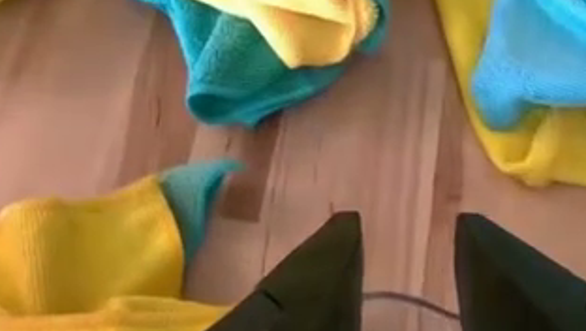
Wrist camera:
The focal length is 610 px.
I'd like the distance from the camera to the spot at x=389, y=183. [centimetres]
The camera is 32.6 cm from the spot at x=389, y=183.

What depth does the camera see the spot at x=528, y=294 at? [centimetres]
I'd estimate 7.1 cm.

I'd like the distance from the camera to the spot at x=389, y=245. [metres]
Estimated at 0.315 m.

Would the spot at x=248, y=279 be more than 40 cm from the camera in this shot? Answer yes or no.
No.

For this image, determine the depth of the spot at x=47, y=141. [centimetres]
Around 34.7 cm.

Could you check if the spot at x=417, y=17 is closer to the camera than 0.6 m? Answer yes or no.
Yes.

